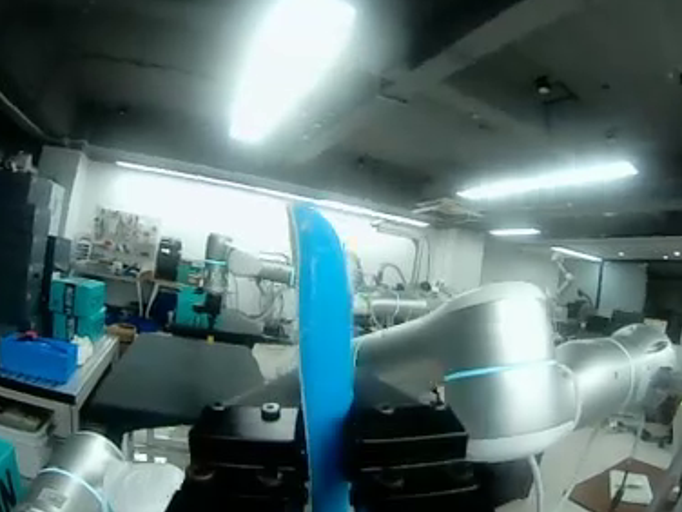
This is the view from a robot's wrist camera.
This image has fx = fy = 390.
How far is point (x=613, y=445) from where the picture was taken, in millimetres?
Approx. 2225 mm.
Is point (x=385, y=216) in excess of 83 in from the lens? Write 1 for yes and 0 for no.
1
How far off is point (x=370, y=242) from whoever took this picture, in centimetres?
Approx. 456.6 cm.
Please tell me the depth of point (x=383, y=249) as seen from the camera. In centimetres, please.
Approx. 461.0 cm.
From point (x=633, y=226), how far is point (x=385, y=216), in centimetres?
Approx. 365.1 cm.
